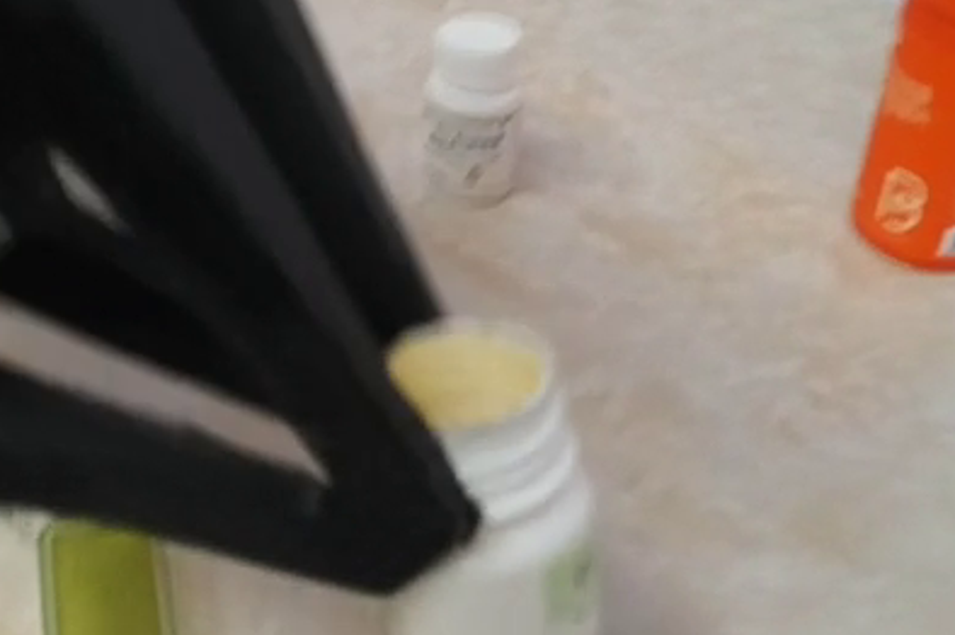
farther object (the white cap | the white pill bottle at 493,631): The white cap
estimated width of the white cap: 2.8 cm
